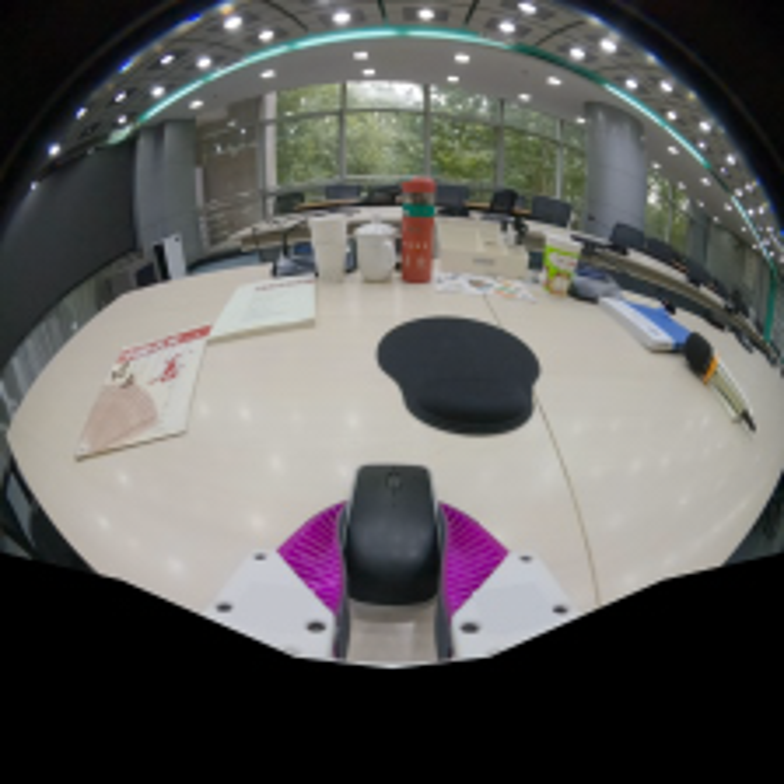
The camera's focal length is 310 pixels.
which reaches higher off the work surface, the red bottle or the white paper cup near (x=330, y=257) the red bottle
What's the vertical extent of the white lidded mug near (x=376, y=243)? around 113 millimetres
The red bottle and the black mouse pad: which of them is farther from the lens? the red bottle
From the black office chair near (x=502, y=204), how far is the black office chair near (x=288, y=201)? around 3316 millimetres
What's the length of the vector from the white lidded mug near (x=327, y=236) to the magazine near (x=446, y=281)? around 263 millimetres
